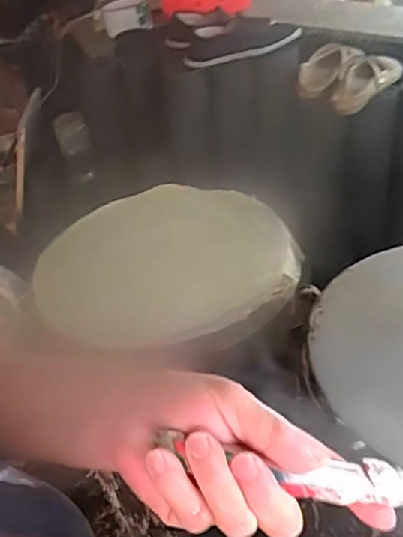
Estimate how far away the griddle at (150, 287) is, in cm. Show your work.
Edge pixels: (31, 280), (301, 280)
Actual span ≈ 39.7 cm
Span in the image = 301 - 31 = 270 px
Focal length ≈ 570 px
Depth = focal length * actual span / span in the image = 570 * 39.7 / 270 = 83.8 cm
